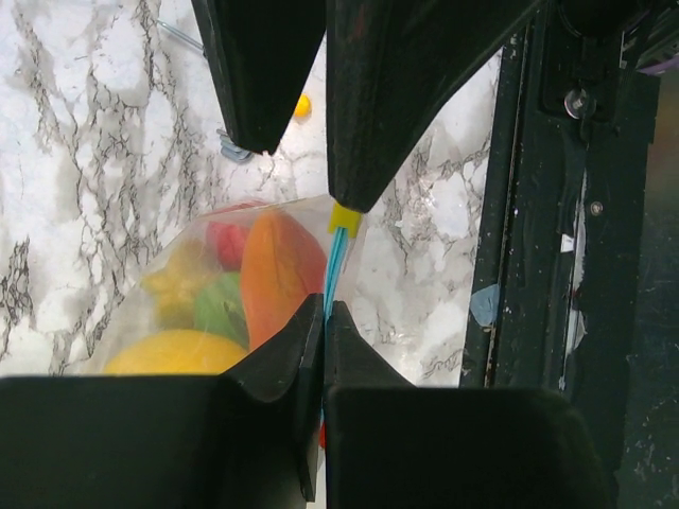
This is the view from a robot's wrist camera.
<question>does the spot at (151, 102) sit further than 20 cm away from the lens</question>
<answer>yes</answer>
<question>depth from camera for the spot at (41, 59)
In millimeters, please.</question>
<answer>348</answer>
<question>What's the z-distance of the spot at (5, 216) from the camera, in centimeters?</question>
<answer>33.7</answer>
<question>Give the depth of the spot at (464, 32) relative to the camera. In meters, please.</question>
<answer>0.077</answer>
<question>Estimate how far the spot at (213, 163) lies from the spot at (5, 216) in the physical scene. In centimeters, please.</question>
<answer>17.4</answer>
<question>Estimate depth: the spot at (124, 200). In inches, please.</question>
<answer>13.6</answer>
